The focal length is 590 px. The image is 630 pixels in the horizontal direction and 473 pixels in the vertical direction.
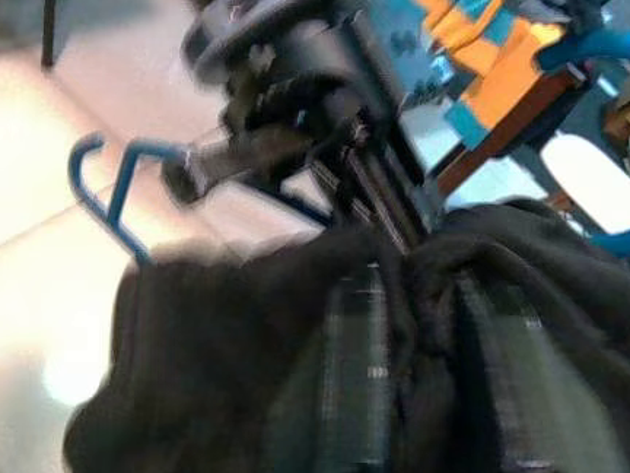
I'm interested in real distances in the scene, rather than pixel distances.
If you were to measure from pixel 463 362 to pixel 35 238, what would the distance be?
102.8 cm

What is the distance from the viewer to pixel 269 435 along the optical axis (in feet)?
0.254

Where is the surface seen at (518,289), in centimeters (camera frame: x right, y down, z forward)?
(3.6, 0.9, 10.3)

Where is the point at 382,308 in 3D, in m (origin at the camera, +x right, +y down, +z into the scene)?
(0.010, 0.011, 0.091)

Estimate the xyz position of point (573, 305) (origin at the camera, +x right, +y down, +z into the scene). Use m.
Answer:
(0.054, 0.015, 0.121)

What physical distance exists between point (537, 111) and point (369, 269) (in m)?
0.938

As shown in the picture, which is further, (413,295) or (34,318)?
(34,318)

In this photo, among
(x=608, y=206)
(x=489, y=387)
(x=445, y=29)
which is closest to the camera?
(x=489, y=387)

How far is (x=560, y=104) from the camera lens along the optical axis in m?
0.950

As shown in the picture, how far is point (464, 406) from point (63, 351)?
947 millimetres

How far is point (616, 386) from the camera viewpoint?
4.37 inches

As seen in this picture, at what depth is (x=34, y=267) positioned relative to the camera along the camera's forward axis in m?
0.979

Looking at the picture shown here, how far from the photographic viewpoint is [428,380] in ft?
0.304

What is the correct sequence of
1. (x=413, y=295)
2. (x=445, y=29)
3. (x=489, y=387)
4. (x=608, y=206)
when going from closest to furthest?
(x=489, y=387)
(x=413, y=295)
(x=445, y=29)
(x=608, y=206)

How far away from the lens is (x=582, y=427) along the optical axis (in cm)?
7.0

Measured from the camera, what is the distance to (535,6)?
33.62 inches

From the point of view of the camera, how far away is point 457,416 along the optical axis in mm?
89

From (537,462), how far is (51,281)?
101.3cm

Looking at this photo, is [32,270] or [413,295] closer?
[413,295]

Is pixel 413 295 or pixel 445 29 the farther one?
pixel 445 29

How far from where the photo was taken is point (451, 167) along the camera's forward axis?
3.387 ft

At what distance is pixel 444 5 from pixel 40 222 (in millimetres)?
741
